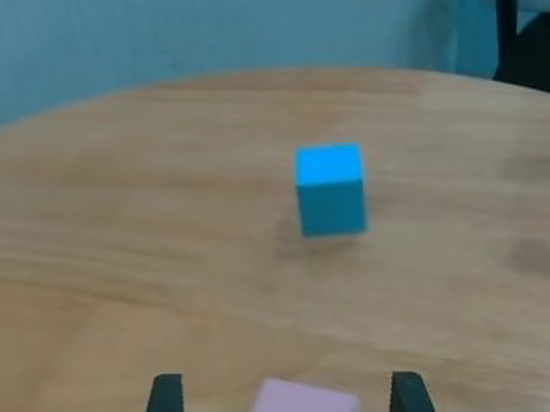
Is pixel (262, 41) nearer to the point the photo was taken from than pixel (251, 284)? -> no
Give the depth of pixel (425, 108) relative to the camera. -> From where the picture was taken, pixel (425, 108) is about 37.2cm away.
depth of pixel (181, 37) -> The photo places pixel (181, 37) at a depth of 61.8cm.
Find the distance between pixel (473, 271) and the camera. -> The camera sees pixel (473, 271) at a depth of 26.2cm.
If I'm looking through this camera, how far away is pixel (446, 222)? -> Pixel (446, 222) is at a depth of 28.9cm.
